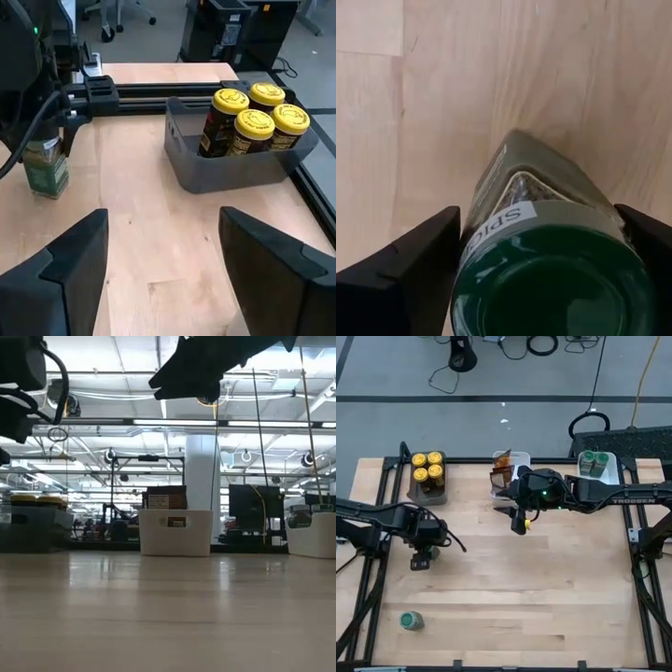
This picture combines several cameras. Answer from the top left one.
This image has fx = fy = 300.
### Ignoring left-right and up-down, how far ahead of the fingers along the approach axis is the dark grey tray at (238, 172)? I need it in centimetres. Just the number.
29.1

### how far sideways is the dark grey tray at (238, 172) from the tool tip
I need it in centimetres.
right by 13.2

